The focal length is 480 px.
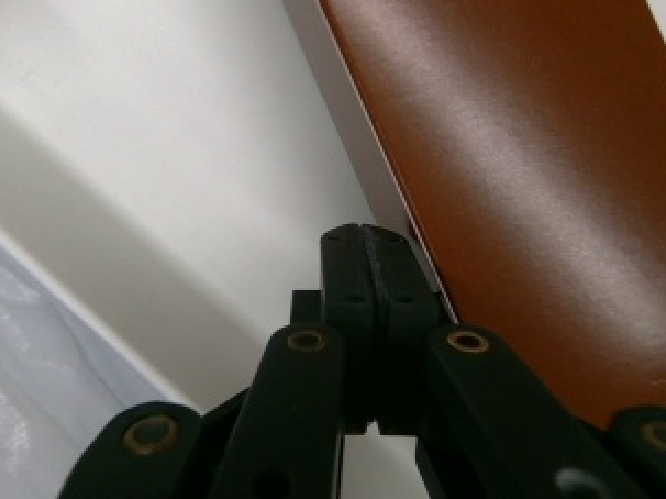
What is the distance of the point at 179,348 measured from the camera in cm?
12.4

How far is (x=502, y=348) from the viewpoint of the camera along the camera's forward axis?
0.230 ft

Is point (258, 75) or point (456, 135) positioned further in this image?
point (258, 75)

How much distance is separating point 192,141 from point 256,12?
0.042 m

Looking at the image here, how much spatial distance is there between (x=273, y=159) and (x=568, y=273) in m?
0.083

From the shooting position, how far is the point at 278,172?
13.7cm

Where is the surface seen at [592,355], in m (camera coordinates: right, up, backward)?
(0.048, -0.019, -0.089)

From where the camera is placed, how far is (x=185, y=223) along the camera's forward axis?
13.8 centimetres

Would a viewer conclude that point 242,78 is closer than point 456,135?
No

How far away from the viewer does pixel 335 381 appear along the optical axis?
6.3 centimetres

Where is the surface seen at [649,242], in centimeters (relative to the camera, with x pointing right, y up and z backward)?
(5.8, 0.1, -8.8)

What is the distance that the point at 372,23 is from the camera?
85 mm

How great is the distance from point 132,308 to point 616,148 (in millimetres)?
115

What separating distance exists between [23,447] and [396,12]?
153mm

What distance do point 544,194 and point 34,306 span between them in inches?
5.46

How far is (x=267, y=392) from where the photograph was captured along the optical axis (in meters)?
0.061

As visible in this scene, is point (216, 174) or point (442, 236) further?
point (216, 174)

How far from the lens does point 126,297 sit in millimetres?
125

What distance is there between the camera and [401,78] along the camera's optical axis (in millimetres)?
86

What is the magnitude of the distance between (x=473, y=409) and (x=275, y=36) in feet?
0.386

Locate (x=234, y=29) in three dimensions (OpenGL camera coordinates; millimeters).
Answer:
(-29, 64, -137)
